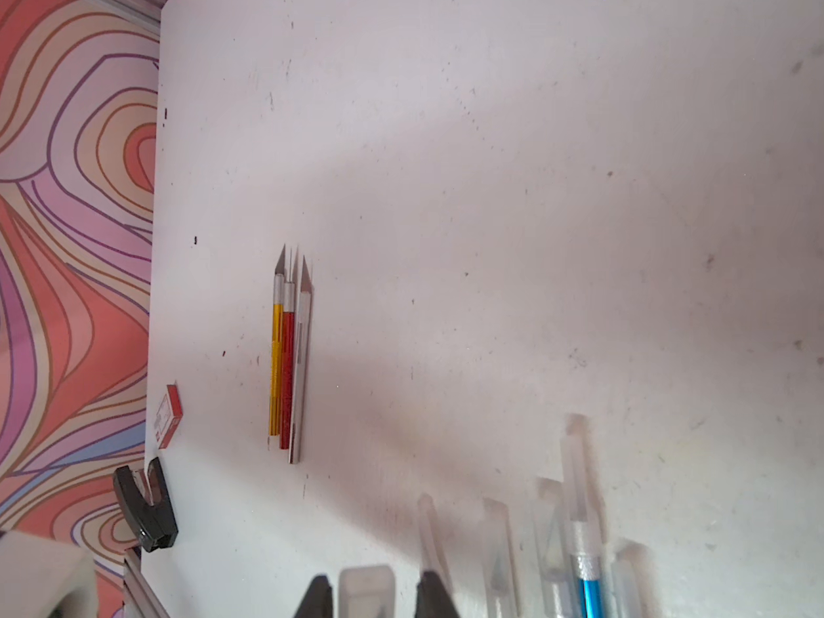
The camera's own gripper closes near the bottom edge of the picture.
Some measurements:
Question: how far the translucent protective cap located at [497, 553] from gripper fingers
A rough figure will do. Don't use digits.
Answer: One hundred twenty-three millimetres

